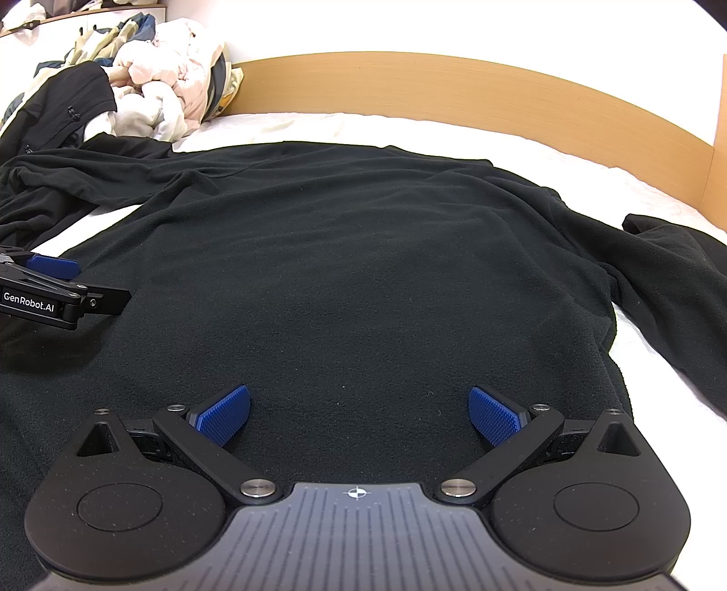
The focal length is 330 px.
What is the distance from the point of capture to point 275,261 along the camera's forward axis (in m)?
0.233

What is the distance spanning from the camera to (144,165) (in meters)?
0.403

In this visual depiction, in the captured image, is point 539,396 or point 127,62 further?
point 127,62

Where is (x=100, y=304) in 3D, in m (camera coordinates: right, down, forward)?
(-0.162, -0.003, 0.166)

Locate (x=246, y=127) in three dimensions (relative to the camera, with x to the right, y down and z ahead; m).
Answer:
(-0.324, -0.507, 0.818)

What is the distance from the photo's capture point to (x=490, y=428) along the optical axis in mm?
114

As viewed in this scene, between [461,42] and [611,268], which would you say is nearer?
[611,268]

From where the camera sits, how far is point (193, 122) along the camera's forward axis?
32.26 inches

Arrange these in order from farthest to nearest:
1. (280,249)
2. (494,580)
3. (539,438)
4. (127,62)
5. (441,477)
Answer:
(127,62) → (280,249) → (441,477) → (539,438) → (494,580)

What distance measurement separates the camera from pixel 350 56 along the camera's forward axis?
837 millimetres

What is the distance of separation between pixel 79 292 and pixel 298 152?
1.358 feet

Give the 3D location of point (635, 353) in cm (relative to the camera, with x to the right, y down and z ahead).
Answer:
(18.1, 2.9, 17.1)

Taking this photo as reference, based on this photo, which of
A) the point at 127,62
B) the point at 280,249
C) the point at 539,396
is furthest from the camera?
the point at 127,62

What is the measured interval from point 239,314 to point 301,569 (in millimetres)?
163

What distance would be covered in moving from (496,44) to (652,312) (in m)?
0.873

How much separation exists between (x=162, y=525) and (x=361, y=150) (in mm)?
526

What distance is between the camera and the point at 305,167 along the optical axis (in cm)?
42.0

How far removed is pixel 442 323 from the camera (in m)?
0.191

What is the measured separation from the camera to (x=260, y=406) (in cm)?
14.4

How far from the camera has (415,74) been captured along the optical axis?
800mm

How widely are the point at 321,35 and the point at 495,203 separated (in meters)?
0.947

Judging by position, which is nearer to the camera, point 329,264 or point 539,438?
point 539,438

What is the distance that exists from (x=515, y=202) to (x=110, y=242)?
0.413m
